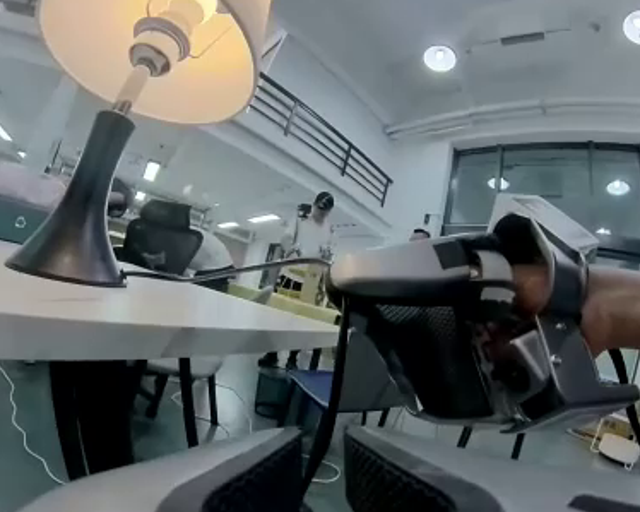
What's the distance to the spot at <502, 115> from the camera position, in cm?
approx. 379.5 cm
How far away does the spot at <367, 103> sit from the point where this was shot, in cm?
approx. 486.3 cm
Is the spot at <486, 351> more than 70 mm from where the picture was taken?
yes
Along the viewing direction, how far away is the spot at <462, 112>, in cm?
approx. 416.3 cm
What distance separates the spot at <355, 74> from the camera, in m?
approx. 4.438 m
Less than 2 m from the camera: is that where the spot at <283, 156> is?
no
